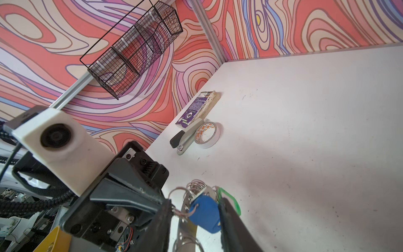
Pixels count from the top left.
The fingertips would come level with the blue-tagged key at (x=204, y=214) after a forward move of 0.7 cm.
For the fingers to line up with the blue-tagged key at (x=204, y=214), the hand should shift 1.0 cm right.
